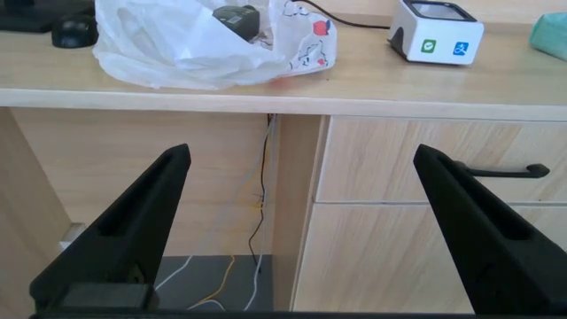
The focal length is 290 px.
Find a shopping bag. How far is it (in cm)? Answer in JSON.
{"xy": [195, 44], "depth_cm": 22.6}
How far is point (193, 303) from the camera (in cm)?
100.4
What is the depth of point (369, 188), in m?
0.396
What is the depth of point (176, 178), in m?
0.113
